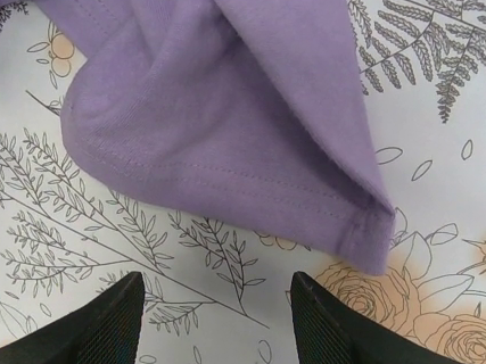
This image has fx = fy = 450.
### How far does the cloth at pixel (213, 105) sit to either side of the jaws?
Left by 0.1 cm.

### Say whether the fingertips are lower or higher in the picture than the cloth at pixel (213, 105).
Lower.

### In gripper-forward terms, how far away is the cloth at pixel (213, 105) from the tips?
Around 5.1 cm.

